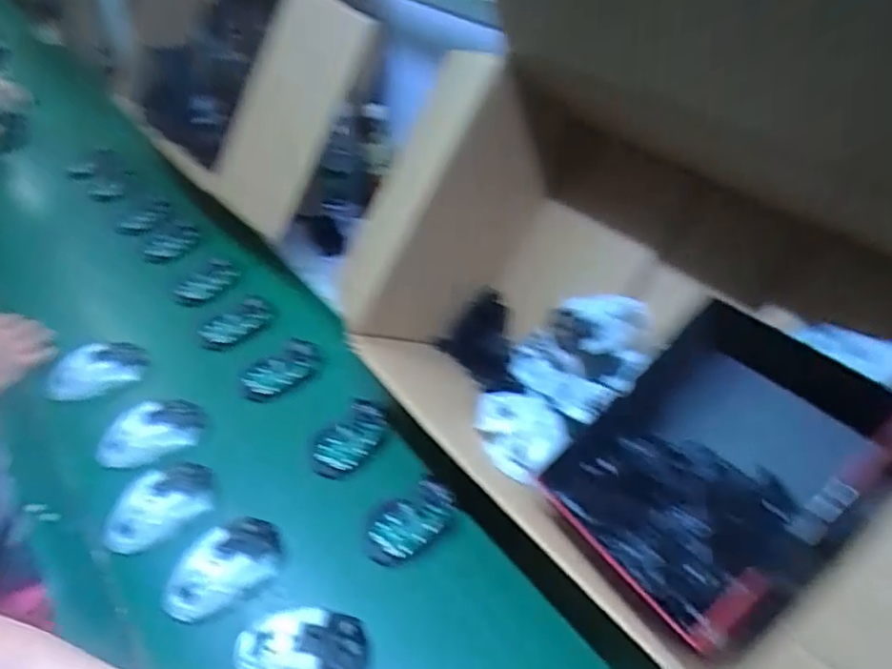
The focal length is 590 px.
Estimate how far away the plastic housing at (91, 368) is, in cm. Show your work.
Edge pixels: (46, 382), (148, 356)
Physical size: about 14.0 cm
Size in the image = sqrt((148 - 46)^2 + (382 - 356)^2) = 105 px
Depth = focal length * physical size / size in the image = 590 * 14.0 / 105 = 78.7 cm
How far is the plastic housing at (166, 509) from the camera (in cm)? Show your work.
Edge pixels: (102, 541), (211, 470)
Physical size: about 14.1 cm
Size in the image = sqrt((211 - 102)^2 + (541 - 470)^2) = 130 px
Depth = focal length * physical size / size in the image = 590 * 14.1 / 130 = 64.0 cm
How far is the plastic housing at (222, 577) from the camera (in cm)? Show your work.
Edge pixels: (163, 610), (275, 526)
Physical size: about 14.0 cm
Size in the image = sqrt((275 - 163)^2 + (610 - 526)^2) = 140 px
Depth = focal length * physical size / size in the image = 590 * 14.0 / 140 = 59.0 cm
